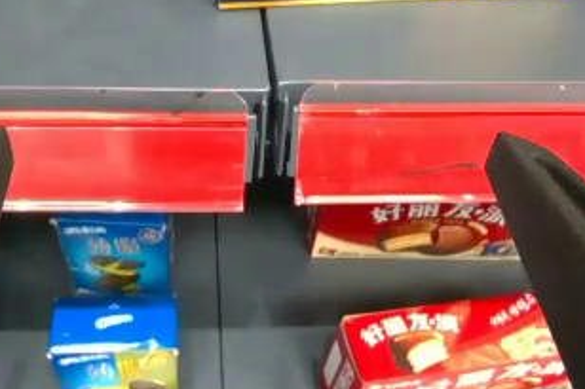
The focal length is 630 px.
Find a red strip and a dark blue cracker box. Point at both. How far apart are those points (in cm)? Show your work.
Red strip: at (396, 150), depth ≈ 23.1 cm
Dark blue cracker box: at (113, 346), depth ≈ 45.5 cm
Offset in the image plane ≈ 19.6 cm
Depth offset = 45.5 - 23.1 = 22.4 cm
Distance = sqrt(offset in the image plane^2 + depth offset^2) = sqrt(19.6^2 + 22.4^2) = 29.8 cm
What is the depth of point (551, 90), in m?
0.230
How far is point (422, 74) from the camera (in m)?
0.231
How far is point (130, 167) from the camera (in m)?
0.232
